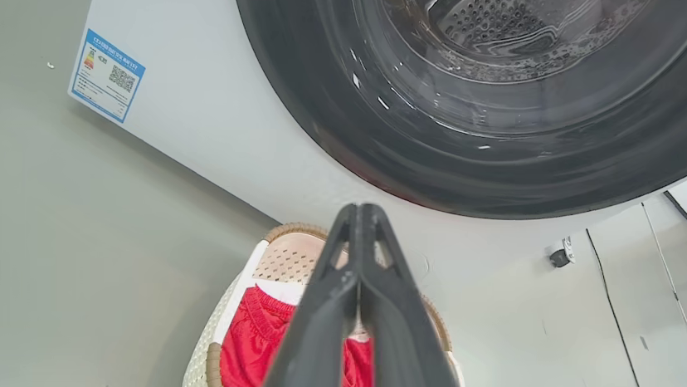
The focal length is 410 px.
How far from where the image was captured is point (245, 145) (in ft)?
1.67

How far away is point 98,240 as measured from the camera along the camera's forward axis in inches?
18.83

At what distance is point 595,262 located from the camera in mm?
1372

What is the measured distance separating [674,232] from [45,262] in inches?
129.60

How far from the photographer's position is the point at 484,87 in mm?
421

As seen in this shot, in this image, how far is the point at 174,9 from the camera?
0.40m

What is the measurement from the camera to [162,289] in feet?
1.61

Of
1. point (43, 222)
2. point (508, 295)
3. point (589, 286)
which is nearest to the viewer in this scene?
point (43, 222)

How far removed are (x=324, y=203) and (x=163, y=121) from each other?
22.7 cm

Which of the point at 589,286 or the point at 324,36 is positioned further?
the point at 589,286

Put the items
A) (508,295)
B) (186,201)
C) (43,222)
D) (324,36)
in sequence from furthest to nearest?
(508,295) > (186,201) > (43,222) > (324,36)

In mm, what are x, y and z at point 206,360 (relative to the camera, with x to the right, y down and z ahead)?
(-132, 161, 390)

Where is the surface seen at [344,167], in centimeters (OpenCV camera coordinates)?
(0.2, -3.0, 46.6)

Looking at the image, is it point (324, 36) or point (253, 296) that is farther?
point (253, 296)

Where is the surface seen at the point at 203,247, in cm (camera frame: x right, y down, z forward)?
(-18.7, 7.2, 55.2)

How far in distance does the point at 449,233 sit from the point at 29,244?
0.49m

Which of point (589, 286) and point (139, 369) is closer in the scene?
point (139, 369)

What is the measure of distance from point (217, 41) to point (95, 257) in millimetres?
279

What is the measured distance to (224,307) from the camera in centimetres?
42.1

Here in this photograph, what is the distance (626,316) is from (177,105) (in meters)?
1.50

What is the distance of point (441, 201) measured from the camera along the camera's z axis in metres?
0.47

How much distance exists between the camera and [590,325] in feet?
3.68

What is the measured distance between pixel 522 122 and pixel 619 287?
1328 mm
